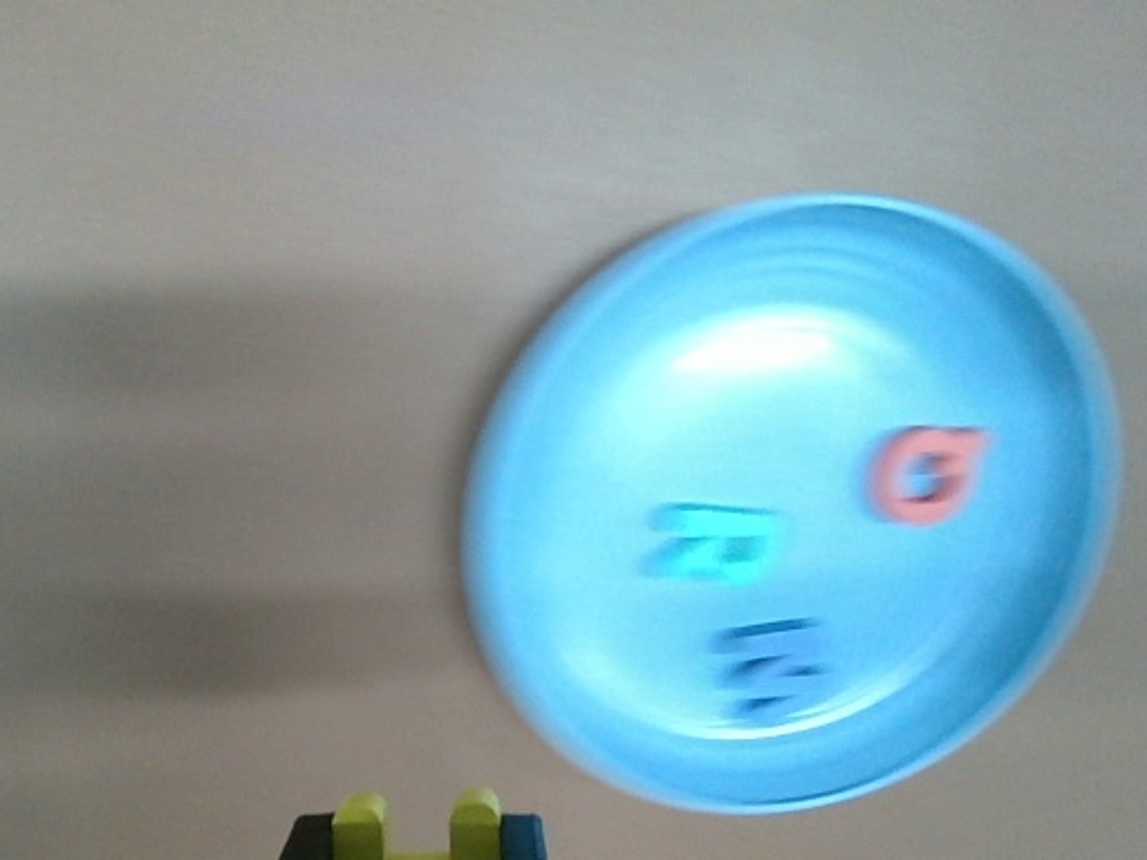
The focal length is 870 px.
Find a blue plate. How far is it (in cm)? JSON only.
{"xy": [791, 493], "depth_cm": 28.1}
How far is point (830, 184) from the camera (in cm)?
25.8
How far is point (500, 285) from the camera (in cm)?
26.0
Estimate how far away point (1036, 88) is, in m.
0.255
